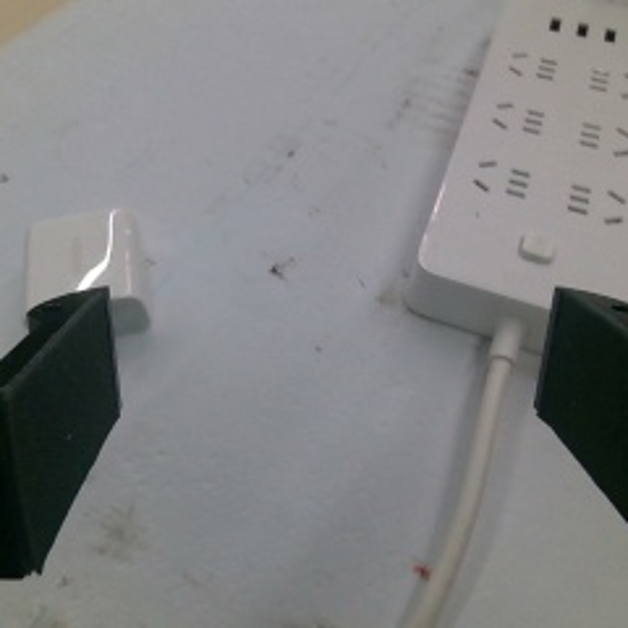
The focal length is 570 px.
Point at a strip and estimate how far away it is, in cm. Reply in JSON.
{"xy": [553, 145], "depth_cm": 25.6}
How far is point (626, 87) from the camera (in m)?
0.278
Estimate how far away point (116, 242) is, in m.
0.241
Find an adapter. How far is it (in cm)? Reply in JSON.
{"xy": [90, 268], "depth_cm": 23.5}
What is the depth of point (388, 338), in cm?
23.4
